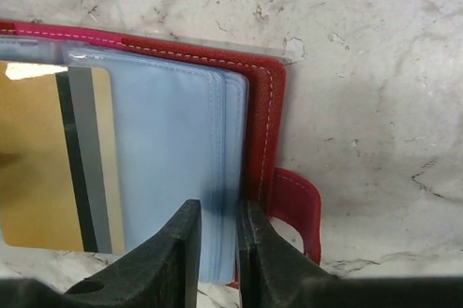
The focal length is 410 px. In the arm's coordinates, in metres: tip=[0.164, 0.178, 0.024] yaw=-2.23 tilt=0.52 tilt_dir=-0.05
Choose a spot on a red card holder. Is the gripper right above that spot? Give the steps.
Red card holder: pixel (275, 187)
Where the gripper would land: (223, 203)
Error right in the picture ≈ 0.018 m
Error up in the picture ≈ 0.005 m
Picture right, in the arm's axes = (cos(yaw), sin(yaw)) = (cos(-2.23), sin(-2.23)) = (-0.612, -0.790)
Picture up, in the arm's axes = (-sin(yaw), cos(yaw)) = (0.790, -0.612)
Move = error right × picture right + error up × picture up = 0.018 × (-0.612, -0.790) + 0.005 × (0.790, -0.612) = (-0.007, -0.017) m
New position = tip + move = (0.164, 0.178) + (-0.007, -0.017) = (0.157, 0.161) m
Length of the move = √((-0.007)² + (-0.017)²) = 0.018 m
Lined up (within 0.02 m)? 0.018 < 0.02, so yes
